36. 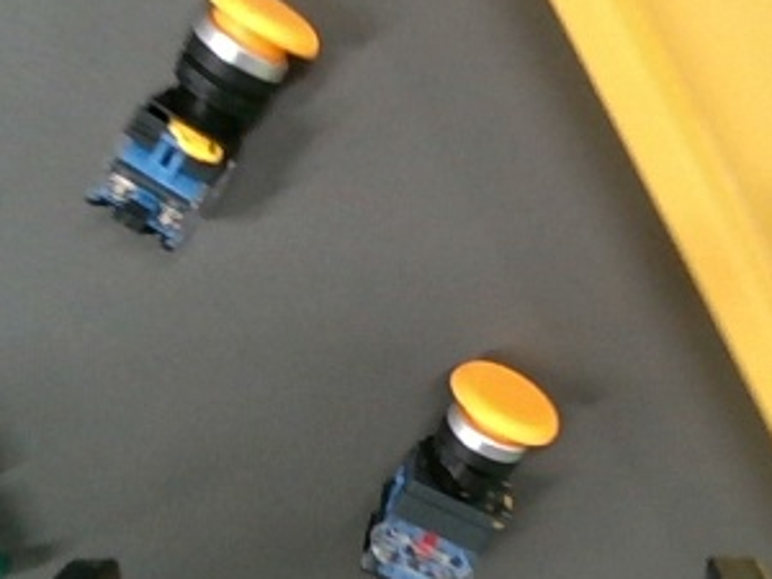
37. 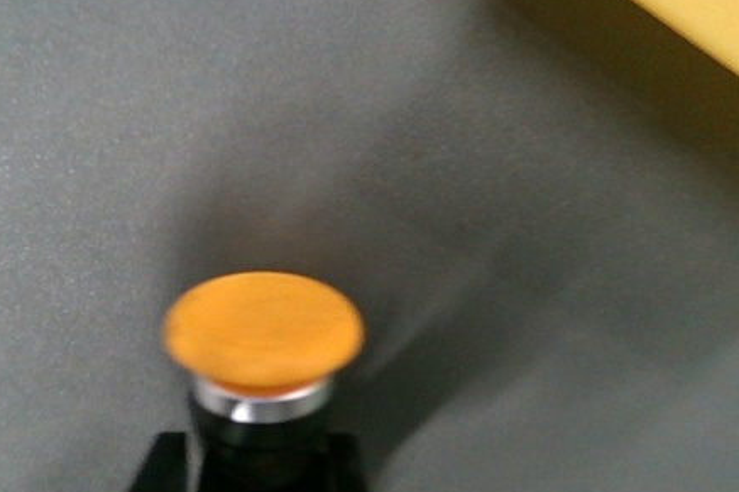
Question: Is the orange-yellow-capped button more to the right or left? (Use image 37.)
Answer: Left

